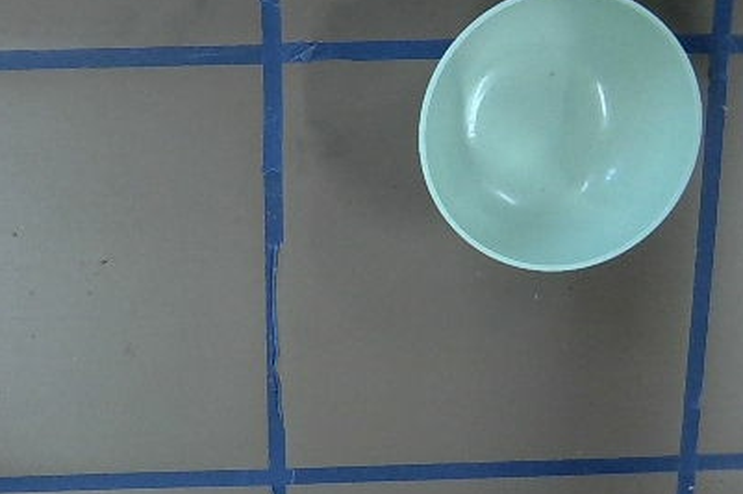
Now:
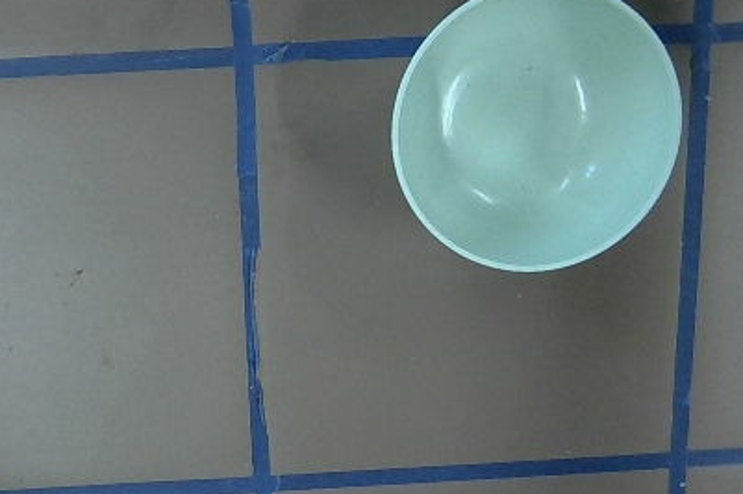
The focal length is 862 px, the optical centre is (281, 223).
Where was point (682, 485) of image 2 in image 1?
[690, 488]
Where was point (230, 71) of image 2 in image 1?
[259, 68]
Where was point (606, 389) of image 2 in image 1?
[618, 391]
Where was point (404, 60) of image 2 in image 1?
[432, 62]
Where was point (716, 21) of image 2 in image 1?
[734, 32]
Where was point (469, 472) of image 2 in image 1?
[481, 470]
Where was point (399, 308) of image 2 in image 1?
[417, 305]
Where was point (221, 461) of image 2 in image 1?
[237, 453]
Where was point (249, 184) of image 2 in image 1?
[273, 179]
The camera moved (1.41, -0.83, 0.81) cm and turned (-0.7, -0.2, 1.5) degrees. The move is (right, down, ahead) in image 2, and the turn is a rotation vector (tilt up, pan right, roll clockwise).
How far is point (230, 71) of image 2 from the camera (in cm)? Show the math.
Match in image 1: (259, 68)
Lens distortion: small
Corrected for the turn = (259, 68) rotated by (0.7, 0.2, -1.5) degrees = (258, 58)
Disparity in x = 258 - 230 = 28 px
Pixels from centre = 258 - 281 = -23 px
Depth = (focal length * move right - pixels from centre * move ahead) / disparity = (862 * 1.41 - (-23) * 0.81) / 28 = (1215.42 - (-18.63)) / 28 = 1234.05 / 28 = 44.1 cm
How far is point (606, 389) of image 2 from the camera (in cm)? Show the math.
Match in image 1: (618, 391)
Lens distortion: small
Corrected for the turn = (618, 391) rotated by (0.7, 0.2, -1.5) degrees = (625, 371)
Disparity in x = 625 - 606 = 19 px
Pixels from centre = 625 - 281 = 344 px
Depth = (focal length * move right - pixels from centre * move ahead) / disparity = (862 * 1.41 - 344 * 0.81) / 19 = (1215.42 - 278.64) / 19 = 936.78 / 19 = 49.3 cm
